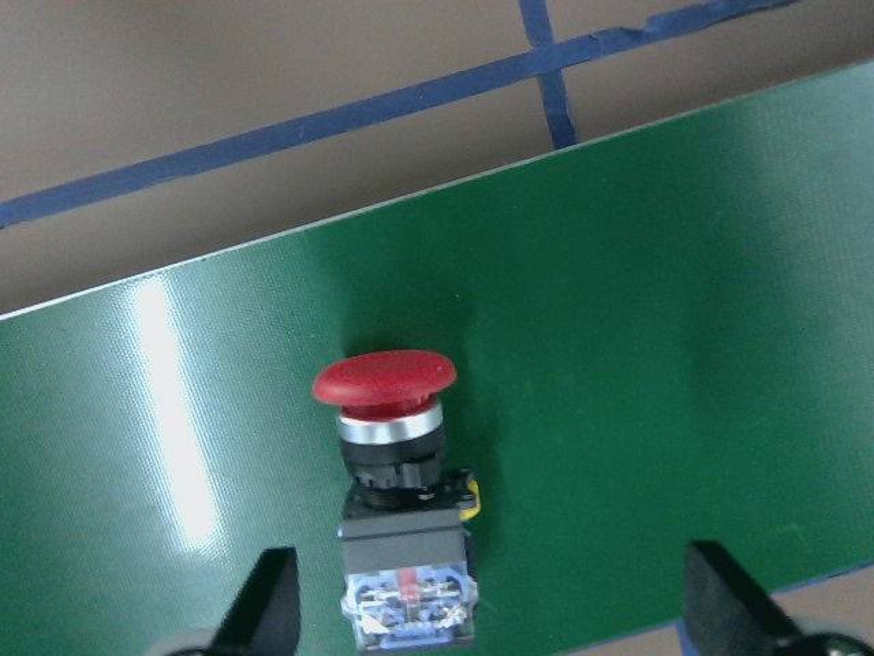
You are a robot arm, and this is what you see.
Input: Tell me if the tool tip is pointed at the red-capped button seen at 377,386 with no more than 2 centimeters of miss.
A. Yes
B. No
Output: B. No
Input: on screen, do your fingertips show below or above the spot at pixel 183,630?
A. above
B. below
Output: A. above
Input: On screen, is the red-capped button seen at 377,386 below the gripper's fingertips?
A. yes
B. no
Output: B. no
